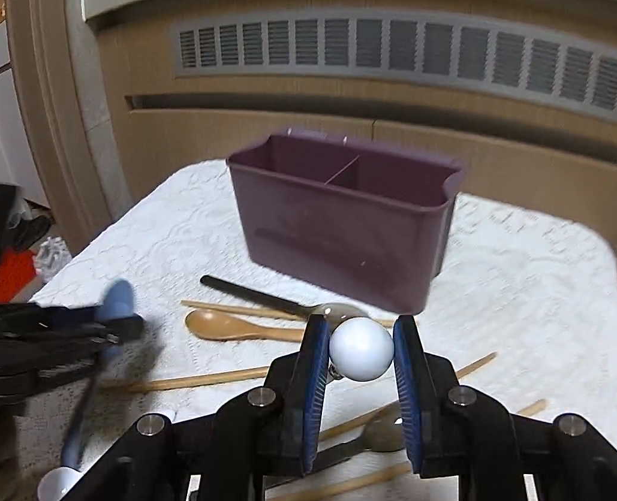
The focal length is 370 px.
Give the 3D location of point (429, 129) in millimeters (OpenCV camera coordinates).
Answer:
(135, -138, 387)

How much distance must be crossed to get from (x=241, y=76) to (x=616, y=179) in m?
0.484

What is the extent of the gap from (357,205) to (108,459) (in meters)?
0.221

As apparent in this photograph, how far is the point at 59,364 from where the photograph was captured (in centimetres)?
15.4

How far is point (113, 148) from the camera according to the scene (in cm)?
63.2

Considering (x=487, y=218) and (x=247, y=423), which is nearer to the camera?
(x=247, y=423)

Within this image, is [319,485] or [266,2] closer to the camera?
[319,485]

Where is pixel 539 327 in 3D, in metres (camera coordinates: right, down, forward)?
(0.191, 0.068, 0.262)

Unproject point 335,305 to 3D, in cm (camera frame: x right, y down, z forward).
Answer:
(2.2, 4.6, 30.7)

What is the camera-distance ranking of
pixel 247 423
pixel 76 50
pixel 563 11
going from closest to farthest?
pixel 247 423 < pixel 563 11 < pixel 76 50

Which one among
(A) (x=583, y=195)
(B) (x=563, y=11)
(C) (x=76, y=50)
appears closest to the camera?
(B) (x=563, y=11)

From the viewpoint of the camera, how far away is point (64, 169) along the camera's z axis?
21.53 inches

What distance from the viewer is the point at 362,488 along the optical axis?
0.188 meters

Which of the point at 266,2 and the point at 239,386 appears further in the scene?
the point at 266,2

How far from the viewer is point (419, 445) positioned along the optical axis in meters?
0.065

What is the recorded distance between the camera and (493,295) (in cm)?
29.7

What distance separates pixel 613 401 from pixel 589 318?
0.089 meters

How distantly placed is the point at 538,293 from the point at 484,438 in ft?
0.953

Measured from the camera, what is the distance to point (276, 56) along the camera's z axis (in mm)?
406

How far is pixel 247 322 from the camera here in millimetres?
297

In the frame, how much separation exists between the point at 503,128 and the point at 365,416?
324 mm

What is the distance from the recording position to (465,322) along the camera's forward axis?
0.920ft

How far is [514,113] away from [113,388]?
0.459m
